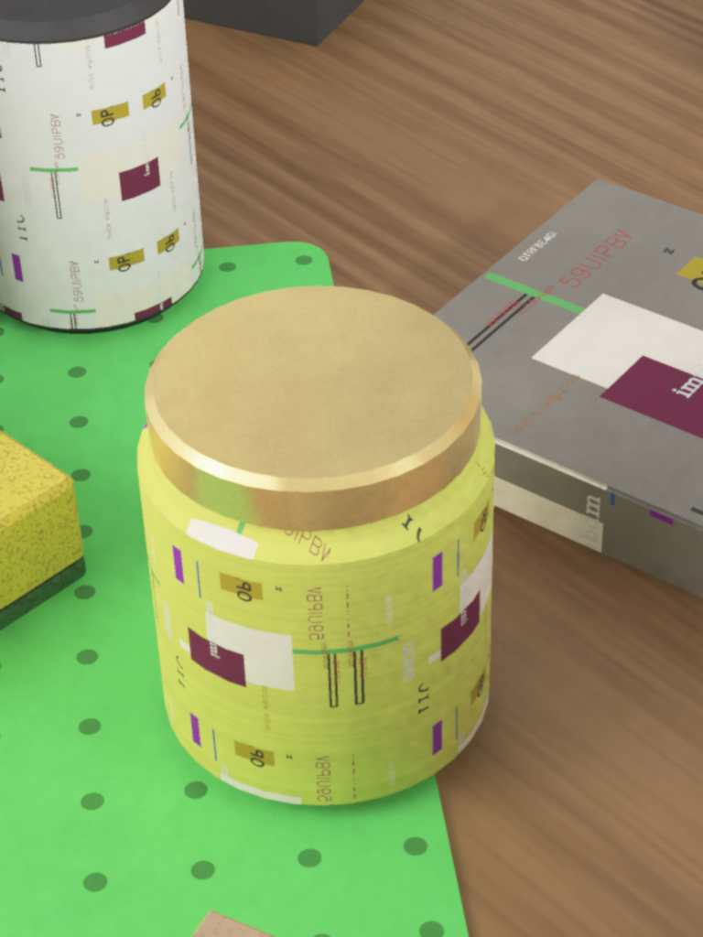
(1) Camera-to-jar located at (319,542) range?
Solution: 18 inches
(2) Find the depth of the point at (351,891).
Solution: 19 inches
(3) How much distance separates the camera from the point at (352,554)?
Solution: 18 inches
(4) camera to the point at (267,652) distance pls
Solution: 19 inches
